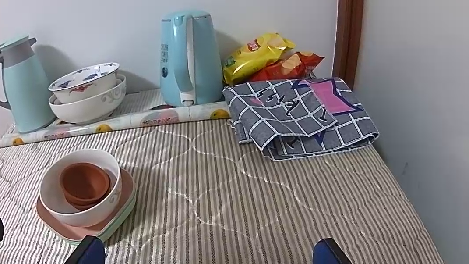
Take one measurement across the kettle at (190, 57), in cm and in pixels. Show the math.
True span ≈ 12.5 cm
Opposite edges: (160, 60), (219, 55)
Span in pixels = √((219 - 160)² + (60 - 55)²) = 59 px
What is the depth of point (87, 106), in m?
0.512
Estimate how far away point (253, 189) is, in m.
0.404
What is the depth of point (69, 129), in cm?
54.0
